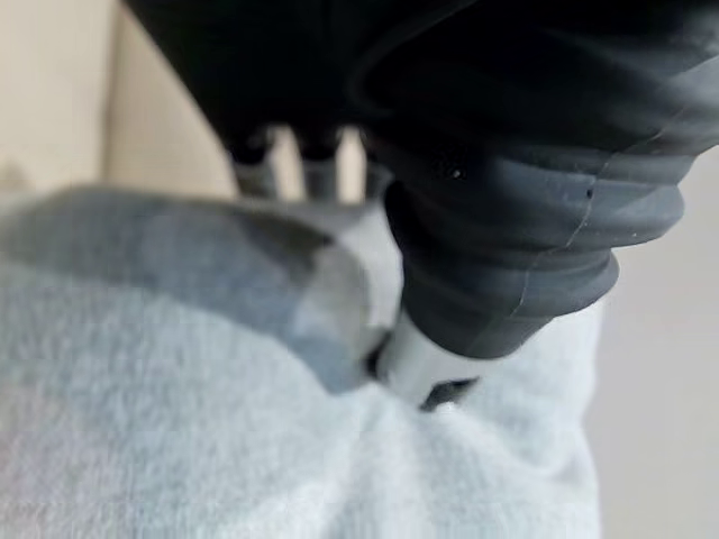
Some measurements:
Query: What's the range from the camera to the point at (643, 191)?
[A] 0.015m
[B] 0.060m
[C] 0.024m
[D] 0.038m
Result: [B]
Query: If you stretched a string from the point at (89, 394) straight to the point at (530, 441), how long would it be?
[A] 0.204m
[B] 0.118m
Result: [B]
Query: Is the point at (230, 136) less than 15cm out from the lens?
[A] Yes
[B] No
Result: [A]
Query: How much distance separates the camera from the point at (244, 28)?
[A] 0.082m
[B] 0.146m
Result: [A]
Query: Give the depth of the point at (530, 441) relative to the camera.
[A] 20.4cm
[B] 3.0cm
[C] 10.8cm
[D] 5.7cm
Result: [C]
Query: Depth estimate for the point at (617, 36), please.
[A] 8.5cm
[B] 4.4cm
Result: [B]
